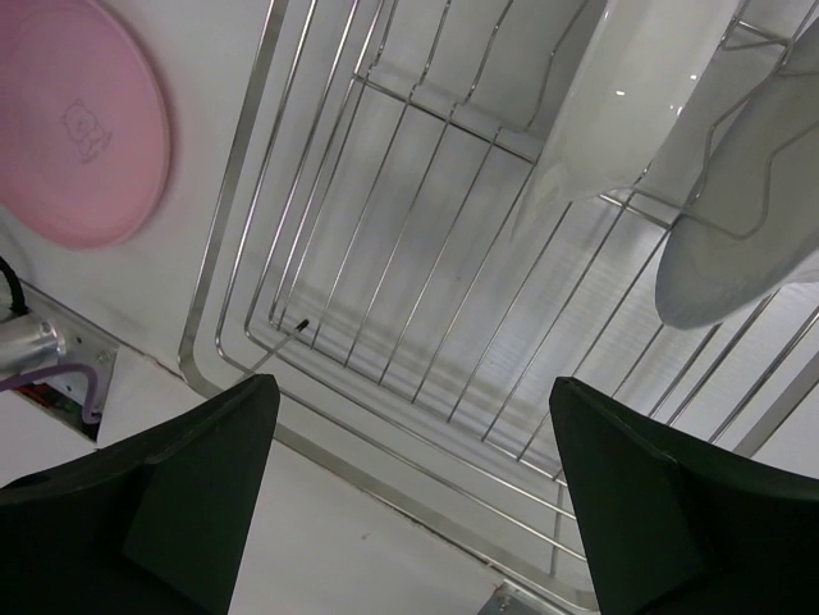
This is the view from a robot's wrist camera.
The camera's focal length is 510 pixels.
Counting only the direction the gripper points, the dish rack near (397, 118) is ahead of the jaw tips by 0.246 m.
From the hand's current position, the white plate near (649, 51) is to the right.
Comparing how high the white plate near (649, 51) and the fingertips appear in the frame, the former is higher.
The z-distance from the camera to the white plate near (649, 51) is 0.157 m.
